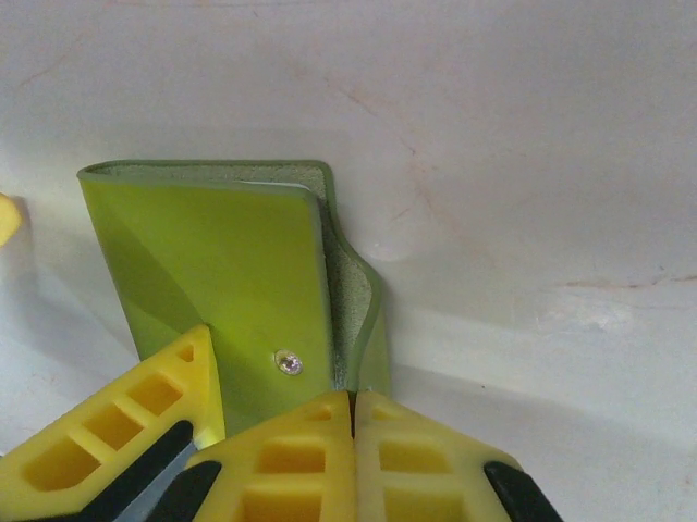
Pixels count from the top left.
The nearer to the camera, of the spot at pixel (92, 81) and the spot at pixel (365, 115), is the spot at pixel (365, 115).
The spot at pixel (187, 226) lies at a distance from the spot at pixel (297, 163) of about 3 cm.
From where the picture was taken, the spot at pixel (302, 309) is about 11 cm away.
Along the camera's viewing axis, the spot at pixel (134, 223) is 12 cm out.
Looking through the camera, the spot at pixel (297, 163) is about 11 cm away.
